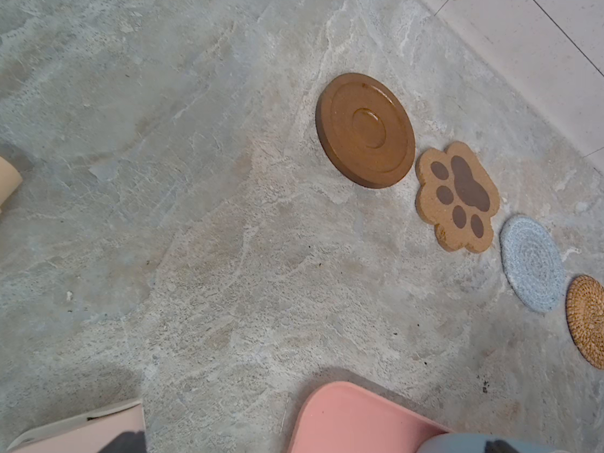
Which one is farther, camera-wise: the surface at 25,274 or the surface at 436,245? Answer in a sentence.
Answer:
The surface at 436,245 is further away.
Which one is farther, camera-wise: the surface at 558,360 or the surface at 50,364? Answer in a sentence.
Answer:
The surface at 558,360 is further away.
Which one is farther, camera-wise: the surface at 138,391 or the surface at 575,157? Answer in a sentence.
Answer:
The surface at 575,157 is further away.
